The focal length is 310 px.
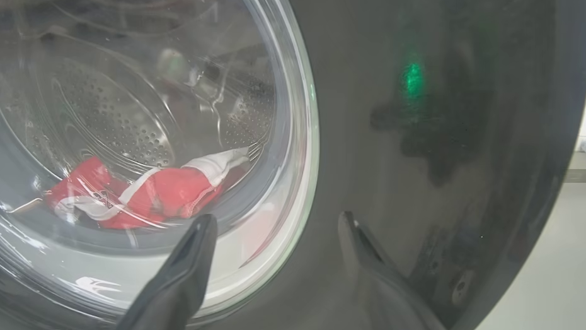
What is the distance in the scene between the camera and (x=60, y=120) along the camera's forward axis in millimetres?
298

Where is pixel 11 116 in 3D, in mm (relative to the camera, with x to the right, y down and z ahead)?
(-266, -46, 271)

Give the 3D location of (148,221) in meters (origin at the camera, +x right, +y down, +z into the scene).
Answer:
(-0.162, 0.063, 0.337)

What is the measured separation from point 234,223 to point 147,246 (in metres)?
0.098

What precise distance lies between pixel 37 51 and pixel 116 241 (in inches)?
7.79

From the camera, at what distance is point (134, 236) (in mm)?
327

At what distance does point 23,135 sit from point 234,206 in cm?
21.9

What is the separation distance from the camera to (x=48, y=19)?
0.253 meters

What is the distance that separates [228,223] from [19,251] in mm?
188

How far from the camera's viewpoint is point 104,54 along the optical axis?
0.924ft

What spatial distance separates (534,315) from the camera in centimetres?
63.7

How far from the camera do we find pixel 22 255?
0.829 ft

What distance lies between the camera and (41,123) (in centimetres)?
28.9

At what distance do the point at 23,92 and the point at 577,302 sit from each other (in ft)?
3.386

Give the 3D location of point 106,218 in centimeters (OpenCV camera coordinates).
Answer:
(-20.1, 5.7, 32.0)

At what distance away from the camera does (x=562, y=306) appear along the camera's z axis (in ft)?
2.181

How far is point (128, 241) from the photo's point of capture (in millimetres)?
323

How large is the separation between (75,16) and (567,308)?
0.978 metres
